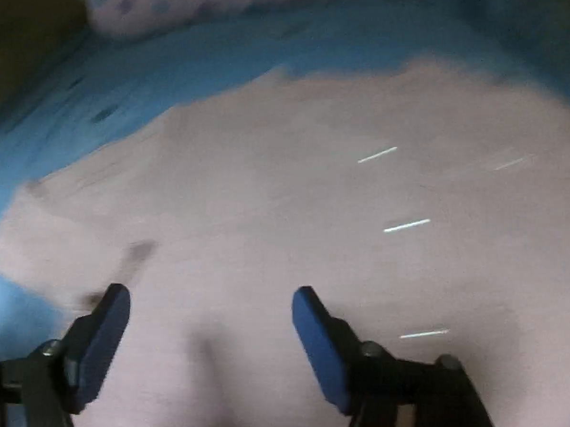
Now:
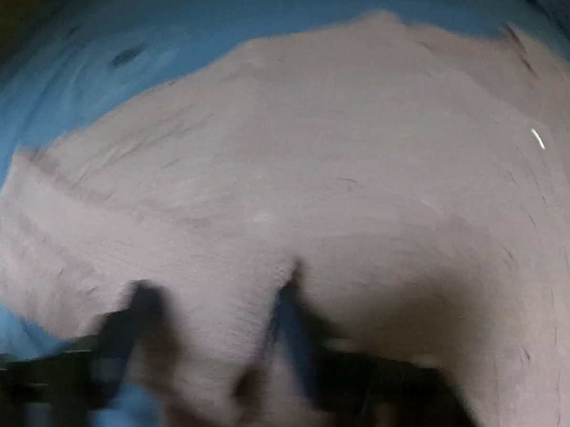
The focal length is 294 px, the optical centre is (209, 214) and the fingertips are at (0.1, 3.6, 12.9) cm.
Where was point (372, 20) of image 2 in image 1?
[259, 80]
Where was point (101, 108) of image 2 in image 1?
[80, 154]
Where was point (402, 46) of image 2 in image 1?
[268, 101]
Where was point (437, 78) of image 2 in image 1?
[286, 124]
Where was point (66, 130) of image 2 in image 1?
[56, 168]
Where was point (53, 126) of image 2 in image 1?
[48, 165]
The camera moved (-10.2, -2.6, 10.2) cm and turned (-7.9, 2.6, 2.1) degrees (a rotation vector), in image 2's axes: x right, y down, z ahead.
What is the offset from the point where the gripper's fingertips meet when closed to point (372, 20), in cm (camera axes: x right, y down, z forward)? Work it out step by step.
Same point in image 1: (259, 80)
Lens distortion: too large to triangulate
Depth by eye ≈ 17.7 cm
Right of the camera ≈ 13.6 cm
Down from the camera ≈ -16.1 cm
Offset = (right, down, depth) - fingertips = (13.6, -16.1, 17.7) - (0.1, 3.6, 12.9) = (13.5, -19.7, 4.8) cm
Would the fingertips close on that exact spot? no
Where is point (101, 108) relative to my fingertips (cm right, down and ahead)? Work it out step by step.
Same point in image 1: (80, 154)
Lens distortion: too large to triangulate
Depth by eye ≈ 25.8 cm
Right of the camera ≈ -10.5 cm
Down from the camera ≈ -10.3 cm
Offset = (right, down, depth) - fingertips = (-10.5, -10.3, 25.8) - (0.1, 3.6, 12.9) = (-10.6, -13.9, 12.9) cm
Would the fingertips close on that exact spot? no
